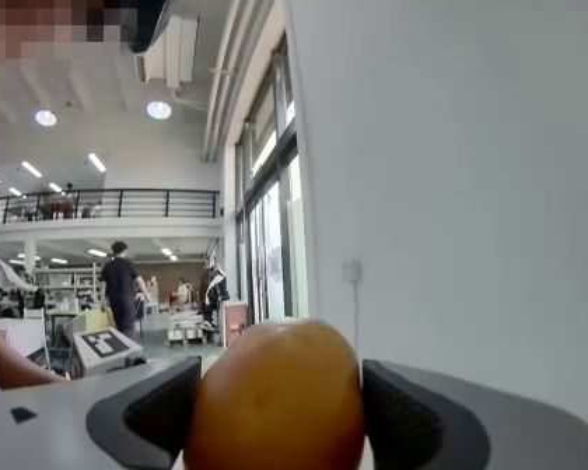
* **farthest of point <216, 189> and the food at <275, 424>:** point <216, 189>
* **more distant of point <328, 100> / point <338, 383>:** point <328, 100>
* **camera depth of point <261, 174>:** 3.00 meters
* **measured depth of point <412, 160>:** 0.70 meters
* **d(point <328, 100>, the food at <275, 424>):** 1.42 meters
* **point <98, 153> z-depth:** 4.76 meters
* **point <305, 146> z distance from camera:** 1.38 meters
